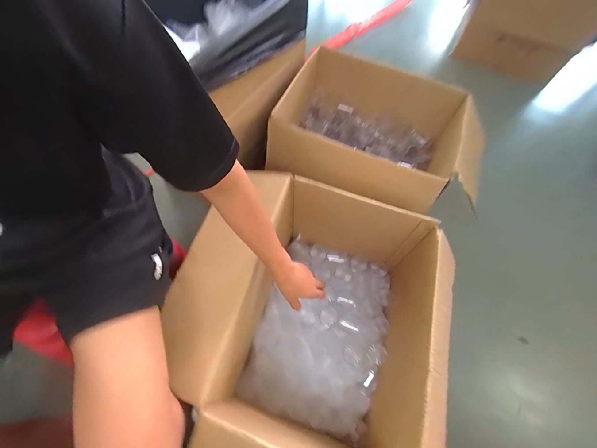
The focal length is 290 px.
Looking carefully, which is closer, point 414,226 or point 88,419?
point 88,419

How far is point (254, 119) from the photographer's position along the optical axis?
2.618 feet

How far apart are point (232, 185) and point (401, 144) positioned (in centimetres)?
74.2

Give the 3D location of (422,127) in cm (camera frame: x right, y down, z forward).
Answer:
(39.4, -30.5, 90.7)

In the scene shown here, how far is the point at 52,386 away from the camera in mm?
850

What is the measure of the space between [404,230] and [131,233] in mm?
538

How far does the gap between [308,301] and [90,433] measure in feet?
1.856

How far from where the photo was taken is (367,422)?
27.37 inches

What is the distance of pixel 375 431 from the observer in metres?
0.674

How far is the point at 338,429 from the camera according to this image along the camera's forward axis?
0.689 meters

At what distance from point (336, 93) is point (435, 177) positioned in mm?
504

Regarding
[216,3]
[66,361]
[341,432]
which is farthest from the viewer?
[216,3]

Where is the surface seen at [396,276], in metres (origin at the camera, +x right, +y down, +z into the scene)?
(0.266, 0.141, 0.774)

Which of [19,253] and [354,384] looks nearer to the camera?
[19,253]

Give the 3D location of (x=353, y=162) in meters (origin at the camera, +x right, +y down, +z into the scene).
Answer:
(0.139, -0.155, 0.720)

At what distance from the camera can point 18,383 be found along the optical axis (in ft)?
2.682

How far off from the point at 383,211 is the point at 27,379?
1108 millimetres

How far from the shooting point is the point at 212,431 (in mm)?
449

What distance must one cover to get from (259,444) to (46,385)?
2.658 ft

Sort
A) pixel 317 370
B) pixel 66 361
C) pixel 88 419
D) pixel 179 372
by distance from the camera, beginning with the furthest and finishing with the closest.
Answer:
1. pixel 317 370
2. pixel 66 361
3. pixel 179 372
4. pixel 88 419

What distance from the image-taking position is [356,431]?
674mm

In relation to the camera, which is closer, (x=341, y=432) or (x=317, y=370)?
(x=341, y=432)

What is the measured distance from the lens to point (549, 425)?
834mm
